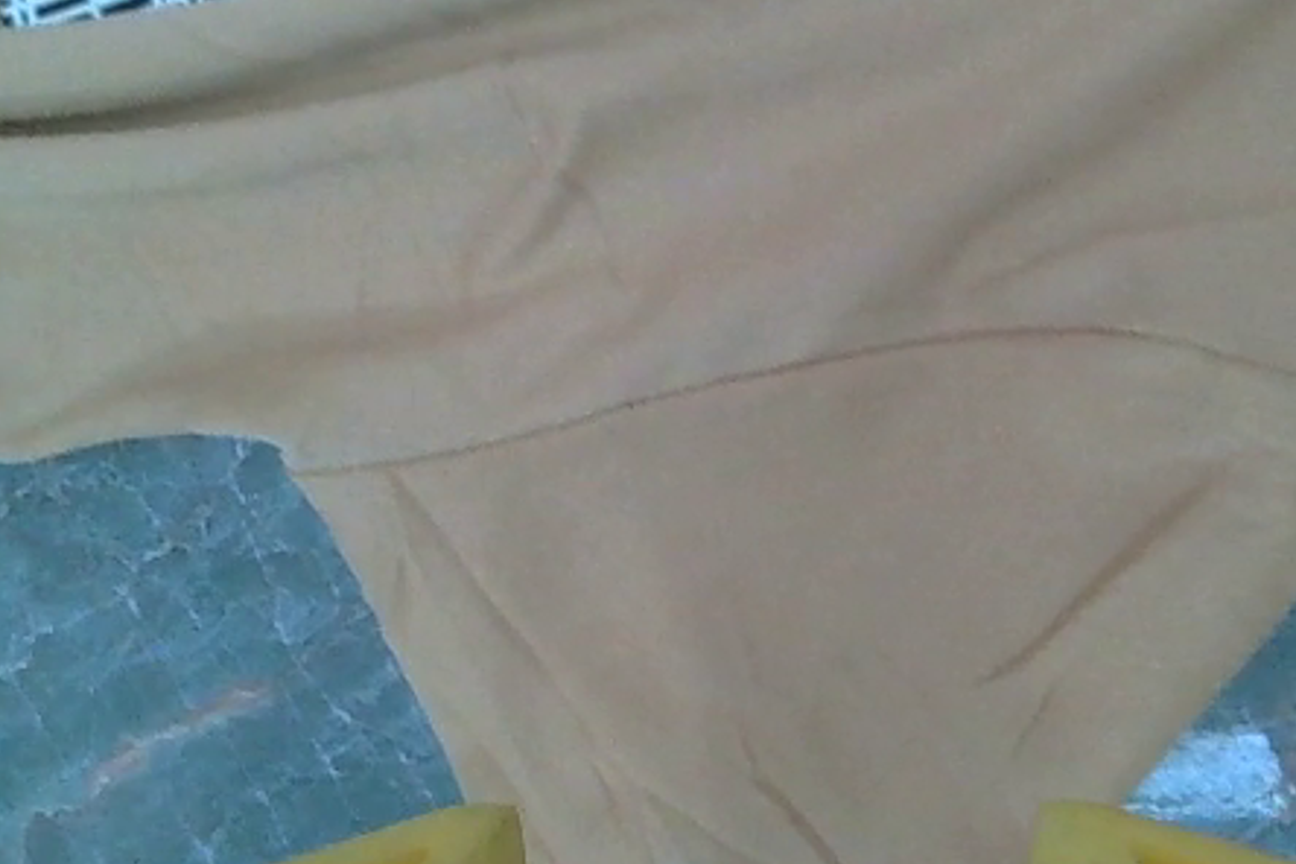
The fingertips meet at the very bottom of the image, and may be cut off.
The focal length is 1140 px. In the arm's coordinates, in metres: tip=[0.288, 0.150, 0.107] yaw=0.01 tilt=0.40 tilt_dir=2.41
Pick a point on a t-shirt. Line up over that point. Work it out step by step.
T-shirt: at (789, 465)
Where the gripper would land: (943, 548)
Offset right in the image ~ -0.024 m
Offset up in the image ~ 0.011 m
Image right, in the arm's axes = (cos(yaw), sin(yaw)) = (cos(0.01), sin(0.01)) = (1.000, 0.010)
Image up, in the arm's axes = (-sin(yaw), cos(yaw)) = (-0.010, 1.000)
Move = offset right * image right + offset up * image up = -0.024 * (1.000, 0.010) + 0.011 * (-0.010, 1.000) = (-0.024, 0.011) m
Target = tip + move = (0.288, 0.150) + (-0.024, 0.011) = (0.264, 0.161) m
Length of the move = sqrt((-0.024)**2 + 0.011**2) = 0.026 m
Lined up already (within 0.02 m)? 0.026 >= 0.02, so no
